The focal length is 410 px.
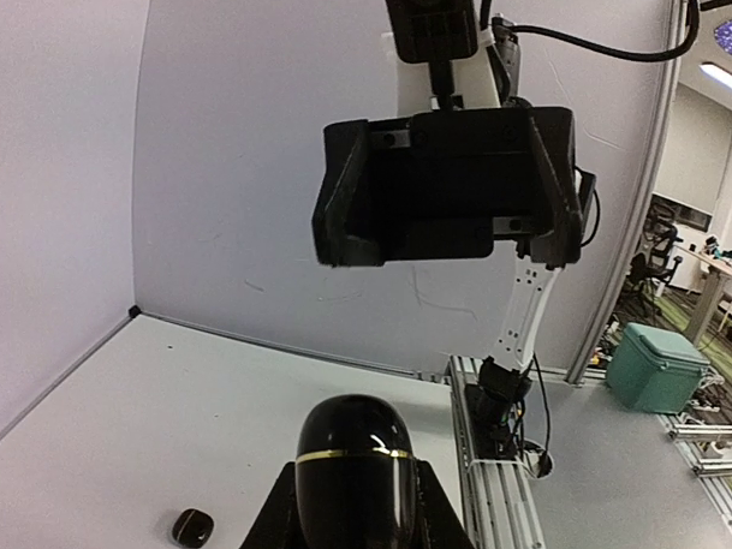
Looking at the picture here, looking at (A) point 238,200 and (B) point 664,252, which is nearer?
(A) point 238,200

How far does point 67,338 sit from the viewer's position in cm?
62.2

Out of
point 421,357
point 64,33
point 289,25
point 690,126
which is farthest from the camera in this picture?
point 690,126

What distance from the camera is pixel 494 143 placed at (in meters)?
0.169

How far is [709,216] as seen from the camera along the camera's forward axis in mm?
3967

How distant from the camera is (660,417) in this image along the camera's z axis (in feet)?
2.499

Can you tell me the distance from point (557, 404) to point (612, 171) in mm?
501

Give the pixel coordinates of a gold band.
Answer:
(321, 455)

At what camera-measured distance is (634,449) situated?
658mm

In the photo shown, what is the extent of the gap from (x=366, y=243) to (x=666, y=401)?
0.982 metres

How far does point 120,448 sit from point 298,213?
52.1cm

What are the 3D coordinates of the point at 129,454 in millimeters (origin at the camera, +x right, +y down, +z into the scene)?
(-346, 266, 490)

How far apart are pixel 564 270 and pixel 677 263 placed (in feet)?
14.135

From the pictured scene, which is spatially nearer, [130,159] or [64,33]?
[64,33]

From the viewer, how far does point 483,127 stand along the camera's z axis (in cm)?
16.6

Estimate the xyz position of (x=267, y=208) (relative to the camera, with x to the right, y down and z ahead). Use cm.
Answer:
(-19.0, -12.7, 76.5)

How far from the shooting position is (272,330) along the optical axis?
0.866m

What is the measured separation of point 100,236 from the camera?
681 millimetres
